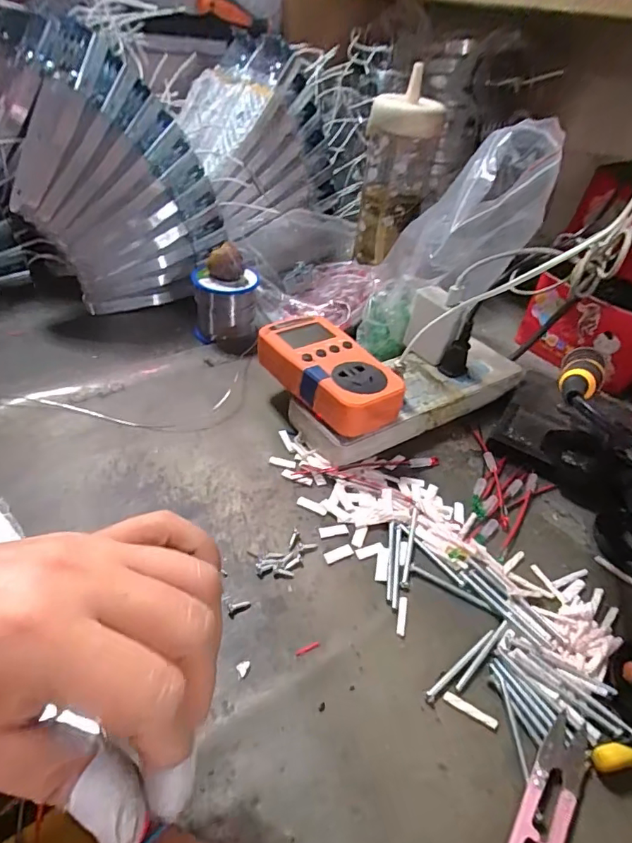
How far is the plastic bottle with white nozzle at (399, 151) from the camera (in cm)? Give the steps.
Edge pixels: (421, 62), (370, 265)
True size: about 24.2 cm
Size in the image = sqrt((421 - 370)^2 + (265 - 62)^2) = 209 px
Focal length: about 500 px
Depth = focal length * true size / size in the image = 500 * 24.2 / 209 = 57.9 cm
